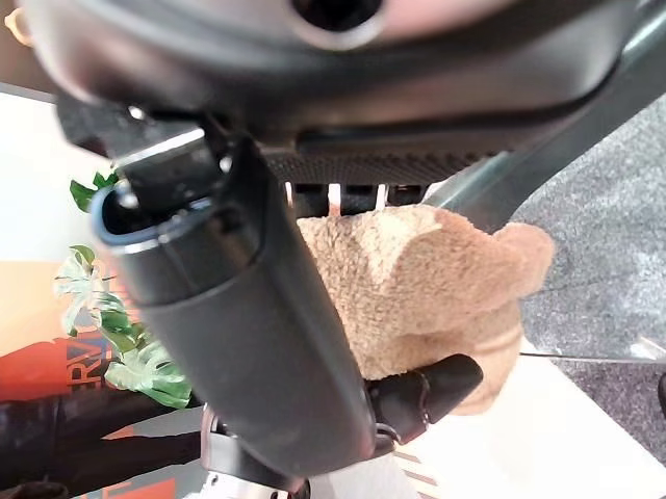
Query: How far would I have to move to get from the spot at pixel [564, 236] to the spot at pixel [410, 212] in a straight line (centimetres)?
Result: About 57.8 cm apart.
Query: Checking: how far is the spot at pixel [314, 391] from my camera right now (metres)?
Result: Looks like 0.087 m.
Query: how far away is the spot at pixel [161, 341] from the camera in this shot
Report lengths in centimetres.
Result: The spot at pixel [161, 341] sits about 7.1 cm away.
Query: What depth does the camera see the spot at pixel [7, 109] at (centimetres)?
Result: Depth: 84.3 cm.
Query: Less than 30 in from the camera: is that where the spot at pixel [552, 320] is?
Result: Yes
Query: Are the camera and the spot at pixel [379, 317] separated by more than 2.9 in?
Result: Yes
